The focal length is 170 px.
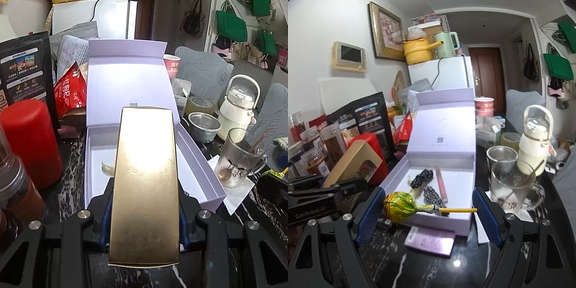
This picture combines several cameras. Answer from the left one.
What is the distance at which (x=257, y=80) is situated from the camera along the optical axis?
1734 millimetres

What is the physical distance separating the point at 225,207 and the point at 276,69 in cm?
174.0

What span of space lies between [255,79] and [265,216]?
86.56 inches

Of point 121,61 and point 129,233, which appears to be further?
point 121,61

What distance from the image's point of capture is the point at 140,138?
4.00 inches

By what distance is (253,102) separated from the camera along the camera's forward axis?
369mm

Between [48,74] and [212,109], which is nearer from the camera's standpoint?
[48,74]

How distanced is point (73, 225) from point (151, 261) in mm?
41

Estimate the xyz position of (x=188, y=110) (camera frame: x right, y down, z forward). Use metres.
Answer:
(0.153, -0.113, 0.544)

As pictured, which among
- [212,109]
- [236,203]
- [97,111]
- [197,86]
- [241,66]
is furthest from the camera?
[241,66]

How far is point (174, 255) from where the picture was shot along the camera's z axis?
0.227 feet

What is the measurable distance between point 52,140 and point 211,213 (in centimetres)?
27.5

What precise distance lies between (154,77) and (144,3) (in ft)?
12.17

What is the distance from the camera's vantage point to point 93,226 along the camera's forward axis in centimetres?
7.2

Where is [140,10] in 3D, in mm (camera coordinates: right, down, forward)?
(-79, -2940, 2834)

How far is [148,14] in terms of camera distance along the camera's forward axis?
293.5cm

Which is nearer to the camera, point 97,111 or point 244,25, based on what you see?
point 97,111

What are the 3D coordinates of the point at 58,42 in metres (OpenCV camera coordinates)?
(-0.304, -0.358, 0.452)

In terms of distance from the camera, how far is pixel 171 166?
94 millimetres

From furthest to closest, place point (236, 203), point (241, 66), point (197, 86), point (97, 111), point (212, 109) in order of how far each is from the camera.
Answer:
point (241, 66)
point (197, 86)
point (212, 109)
point (97, 111)
point (236, 203)

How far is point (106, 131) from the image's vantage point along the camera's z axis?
1.198ft

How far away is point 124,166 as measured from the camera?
92mm

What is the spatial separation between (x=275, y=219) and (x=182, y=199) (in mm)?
335
